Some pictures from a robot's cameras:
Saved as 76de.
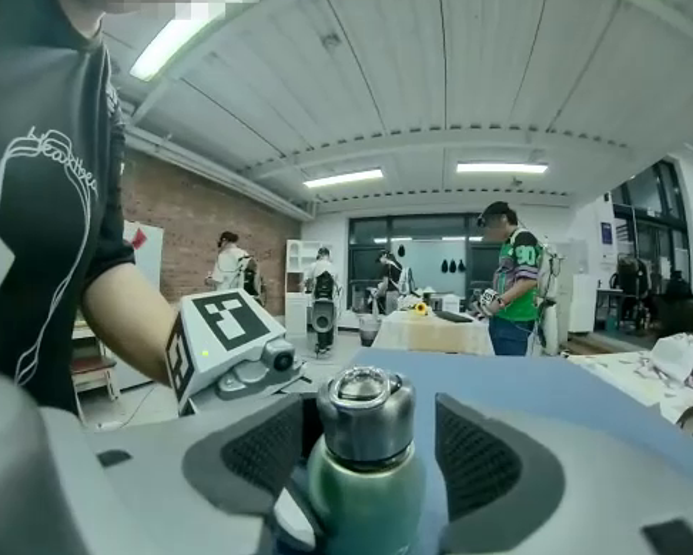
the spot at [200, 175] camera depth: 2.7 m
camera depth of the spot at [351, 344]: 3.6 m
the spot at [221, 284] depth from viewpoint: 2.4 m
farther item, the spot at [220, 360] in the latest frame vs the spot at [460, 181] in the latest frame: the spot at [460, 181] in the latest frame
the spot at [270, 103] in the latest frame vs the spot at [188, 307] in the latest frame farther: the spot at [270, 103] in the latest frame
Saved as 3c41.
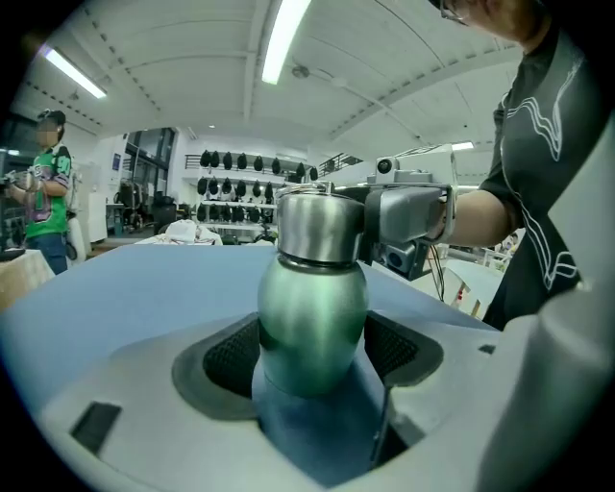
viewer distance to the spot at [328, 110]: 2.1 m
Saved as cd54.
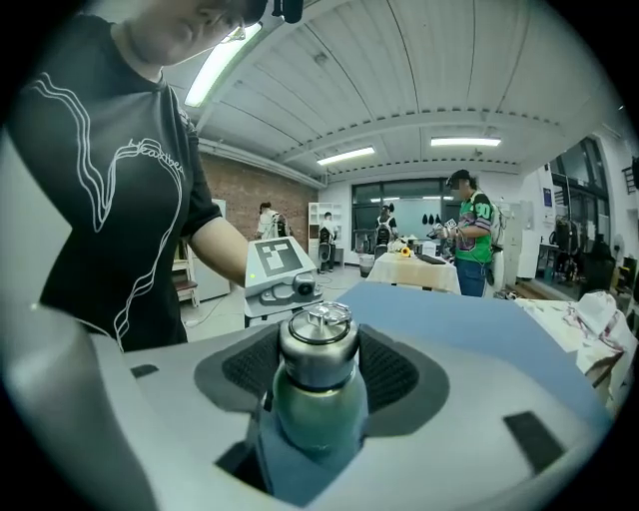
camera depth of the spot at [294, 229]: 4.2 m
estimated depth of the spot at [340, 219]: 4.5 m
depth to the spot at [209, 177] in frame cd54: 2.2 m
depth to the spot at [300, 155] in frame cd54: 2.8 m
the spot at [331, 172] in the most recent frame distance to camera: 4.3 m
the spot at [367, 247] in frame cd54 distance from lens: 4.4 m
